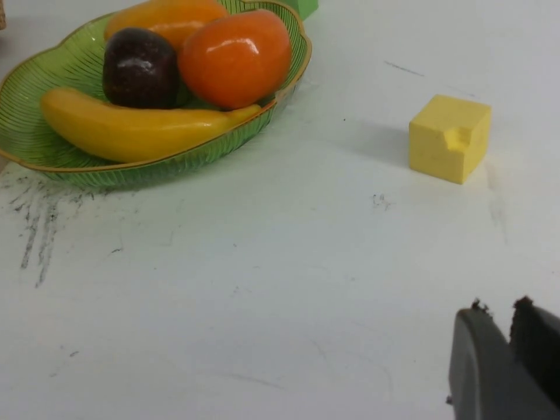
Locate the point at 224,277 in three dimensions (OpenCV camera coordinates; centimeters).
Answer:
(-3.1, 3.8, 29.2)

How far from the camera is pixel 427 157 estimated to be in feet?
1.028

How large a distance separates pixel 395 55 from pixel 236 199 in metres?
0.193

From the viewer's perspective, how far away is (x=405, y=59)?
0.422 metres

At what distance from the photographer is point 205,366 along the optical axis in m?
0.253

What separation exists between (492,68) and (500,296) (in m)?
0.207

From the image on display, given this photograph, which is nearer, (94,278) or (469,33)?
(94,278)

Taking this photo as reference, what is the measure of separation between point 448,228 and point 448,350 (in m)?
0.076

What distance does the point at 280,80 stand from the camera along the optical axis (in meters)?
0.375

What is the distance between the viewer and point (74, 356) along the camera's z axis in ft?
0.893

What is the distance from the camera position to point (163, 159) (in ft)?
1.066

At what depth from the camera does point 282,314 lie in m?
0.267

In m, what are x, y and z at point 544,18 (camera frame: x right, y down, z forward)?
(0.213, -0.154, 0.426)

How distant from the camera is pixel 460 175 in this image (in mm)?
306

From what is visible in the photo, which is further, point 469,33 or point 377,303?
point 469,33

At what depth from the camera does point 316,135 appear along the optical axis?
1.220 ft

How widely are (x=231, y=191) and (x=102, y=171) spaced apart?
7.9 centimetres

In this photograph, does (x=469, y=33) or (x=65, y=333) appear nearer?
(x=65, y=333)

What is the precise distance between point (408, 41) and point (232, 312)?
0.288m

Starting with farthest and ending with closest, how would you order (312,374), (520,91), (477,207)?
(520,91)
(477,207)
(312,374)

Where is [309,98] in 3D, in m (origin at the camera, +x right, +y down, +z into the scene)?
(0.023, -0.086, 0.408)

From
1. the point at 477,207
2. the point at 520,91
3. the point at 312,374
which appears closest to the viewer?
the point at 312,374

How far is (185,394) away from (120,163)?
0.604ft
